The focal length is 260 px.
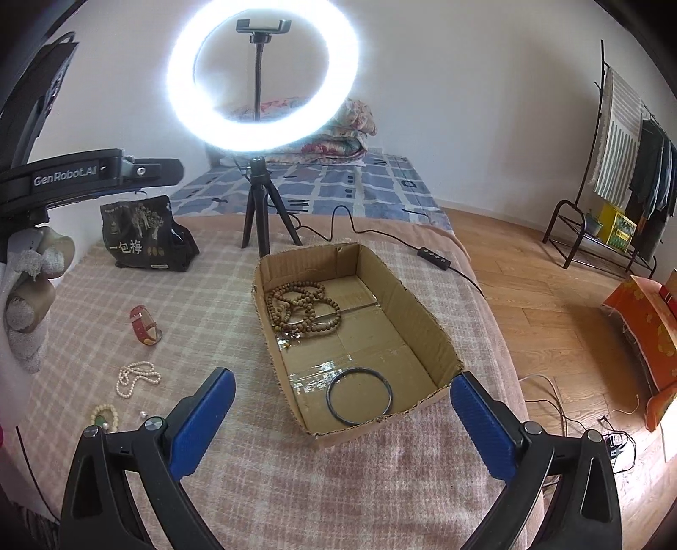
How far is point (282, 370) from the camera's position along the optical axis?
0.27m

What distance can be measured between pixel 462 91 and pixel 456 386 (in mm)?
1768

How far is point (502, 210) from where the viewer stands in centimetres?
158.6

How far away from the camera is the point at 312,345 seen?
1.060 ft

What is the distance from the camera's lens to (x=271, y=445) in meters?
0.23

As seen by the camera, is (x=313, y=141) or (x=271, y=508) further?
(x=313, y=141)

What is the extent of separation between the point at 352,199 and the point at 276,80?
1145mm

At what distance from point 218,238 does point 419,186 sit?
79.0cm

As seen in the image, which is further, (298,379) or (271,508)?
(298,379)

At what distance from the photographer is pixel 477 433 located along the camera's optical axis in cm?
7.7

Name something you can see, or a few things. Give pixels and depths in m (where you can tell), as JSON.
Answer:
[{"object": "white pearl necklace", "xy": [138, 377]}, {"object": "pale bead bracelet", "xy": [105, 415]}, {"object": "dark bangle", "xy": [360, 395]}, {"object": "open cardboard box", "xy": [423, 322], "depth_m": 0.298}, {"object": "black snack bag", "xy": [144, 237], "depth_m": 0.398}, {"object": "wooden floor", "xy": [550, 322], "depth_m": 0.842}]

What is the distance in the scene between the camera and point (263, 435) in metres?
0.23

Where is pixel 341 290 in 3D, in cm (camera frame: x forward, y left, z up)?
(40.1, -0.2, 0.5)

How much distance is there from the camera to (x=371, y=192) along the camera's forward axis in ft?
2.67

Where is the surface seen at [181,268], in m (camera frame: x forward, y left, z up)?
(0.429, 0.302, 0.049)

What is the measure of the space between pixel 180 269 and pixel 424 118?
1.57 m

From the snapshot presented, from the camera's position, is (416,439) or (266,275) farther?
(266,275)

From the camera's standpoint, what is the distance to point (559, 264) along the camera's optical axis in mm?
1228
